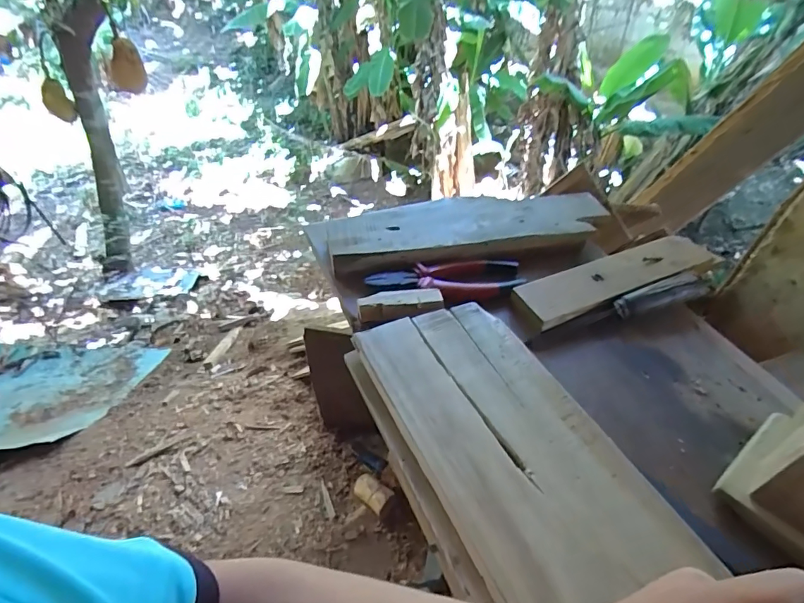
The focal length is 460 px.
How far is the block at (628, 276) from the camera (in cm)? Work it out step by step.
Opposite edges: (521, 312), (701, 245)
Physical size across the view ≈ 22.6 cm
Size in the image = sqrt((701 - 521)^2 + (312 - 245)^2) = 192 px
Distance = focal length * physical size / size in the image = 460 * 22.6 / 192 = 54.1 cm
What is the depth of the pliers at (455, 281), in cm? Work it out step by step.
Opposite edges: (368, 286), (525, 278)
Physical size across the view ≈ 18.2 cm
Size in the image = sqrt((525 - 368)^2 + (286 - 278)^2) = 157 px
Distance = focal length * physical size / size in the image = 460 * 18.2 / 157 = 53.3 cm
